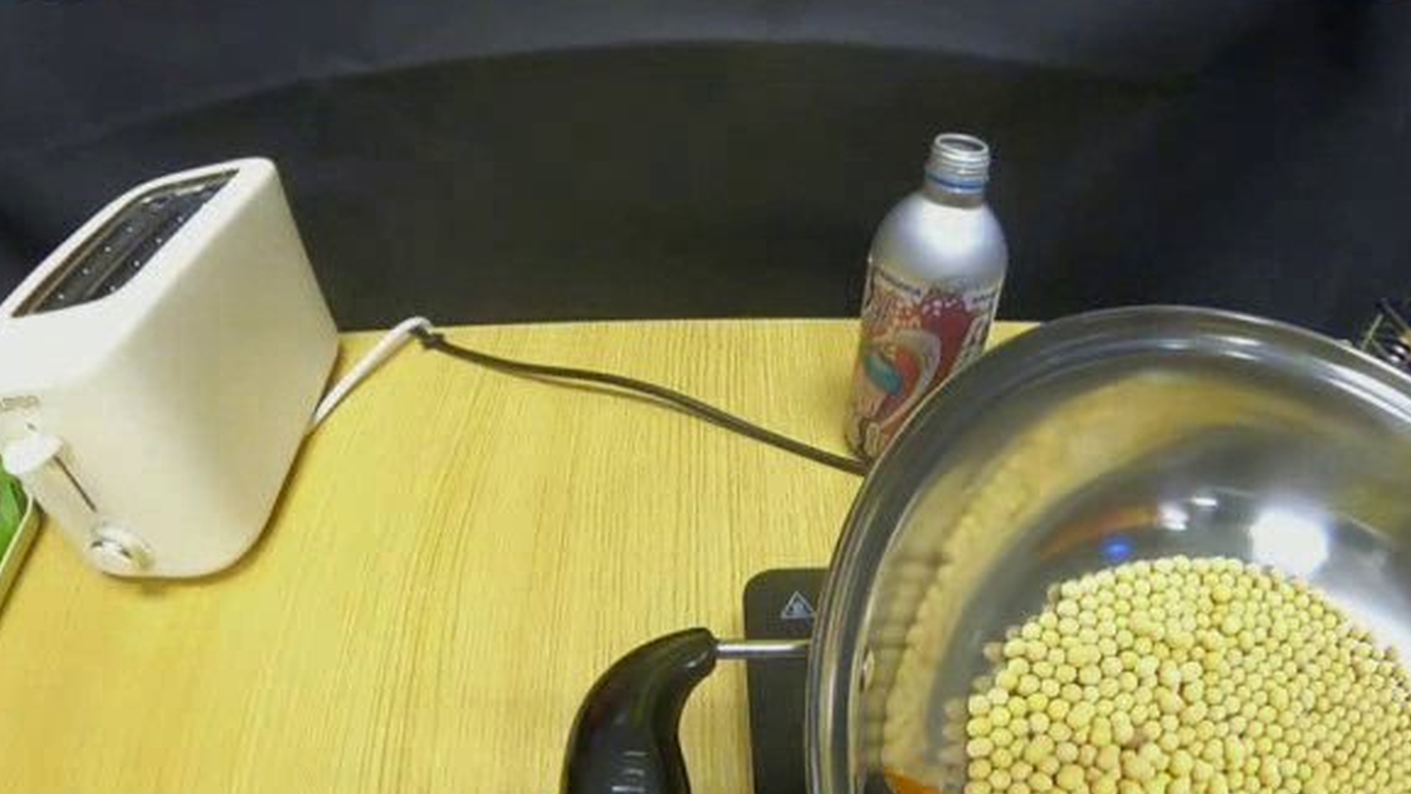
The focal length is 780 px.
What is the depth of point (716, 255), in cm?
58.2
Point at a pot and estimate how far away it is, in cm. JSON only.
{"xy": [1151, 433], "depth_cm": 20.6}
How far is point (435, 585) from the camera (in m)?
0.353
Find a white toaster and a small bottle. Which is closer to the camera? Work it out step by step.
White toaster: at (142, 372), depth ≈ 26.2 cm
Small bottle: at (933, 267), depth ≈ 31.7 cm
Compare the depths: 26.2 < 31.7
Answer: white toaster
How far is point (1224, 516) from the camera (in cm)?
22.0
